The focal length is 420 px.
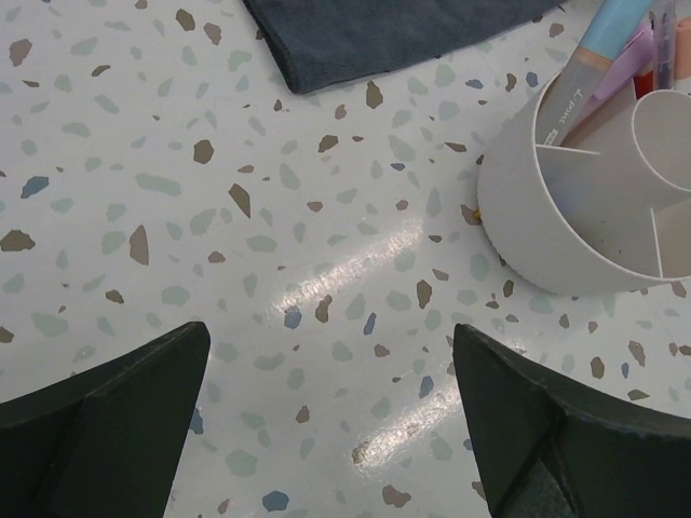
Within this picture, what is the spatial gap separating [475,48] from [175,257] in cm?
30.4

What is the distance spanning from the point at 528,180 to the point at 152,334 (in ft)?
0.815

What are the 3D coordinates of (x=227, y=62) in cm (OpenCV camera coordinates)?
(-9.6, -15.3, 31.9)

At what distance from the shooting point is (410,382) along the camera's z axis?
0.947 ft

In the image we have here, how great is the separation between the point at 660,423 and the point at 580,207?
0.238 m

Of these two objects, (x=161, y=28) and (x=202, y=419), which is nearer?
(x=202, y=419)

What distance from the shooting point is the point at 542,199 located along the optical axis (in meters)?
0.235

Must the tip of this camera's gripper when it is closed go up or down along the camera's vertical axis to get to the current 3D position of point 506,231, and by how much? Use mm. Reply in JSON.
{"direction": "up", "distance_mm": 45}

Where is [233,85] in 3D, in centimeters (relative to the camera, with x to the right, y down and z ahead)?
(-9.0, -13.3, 31.6)

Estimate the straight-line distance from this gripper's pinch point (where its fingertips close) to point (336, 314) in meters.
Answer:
0.143

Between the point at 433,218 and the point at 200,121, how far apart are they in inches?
7.34

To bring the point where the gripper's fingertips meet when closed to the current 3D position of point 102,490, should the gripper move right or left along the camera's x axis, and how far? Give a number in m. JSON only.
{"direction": "left", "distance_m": 0.042}

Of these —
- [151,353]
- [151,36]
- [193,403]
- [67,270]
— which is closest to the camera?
[151,353]

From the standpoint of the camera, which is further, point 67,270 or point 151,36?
point 151,36

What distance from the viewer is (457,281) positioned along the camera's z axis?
31.2 centimetres

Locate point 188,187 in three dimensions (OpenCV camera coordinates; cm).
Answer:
(-11.4, -5.2, 29.2)

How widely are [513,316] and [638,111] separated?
0.154 metres

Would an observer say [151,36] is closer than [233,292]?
No

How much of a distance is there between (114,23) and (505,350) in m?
0.357

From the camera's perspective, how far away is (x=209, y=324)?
0.274 meters

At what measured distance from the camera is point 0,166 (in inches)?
10.75

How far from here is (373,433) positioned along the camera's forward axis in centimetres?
27.7

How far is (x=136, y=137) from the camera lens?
0.963ft

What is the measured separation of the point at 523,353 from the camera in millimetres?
308

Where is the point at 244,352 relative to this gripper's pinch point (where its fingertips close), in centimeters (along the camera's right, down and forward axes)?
(-6.2, 3.4, 12.6)

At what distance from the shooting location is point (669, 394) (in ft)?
1.054

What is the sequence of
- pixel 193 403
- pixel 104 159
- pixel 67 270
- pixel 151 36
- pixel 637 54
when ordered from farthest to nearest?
pixel 151 36 > pixel 104 159 > pixel 67 270 > pixel 637 54 > pixel 193 403
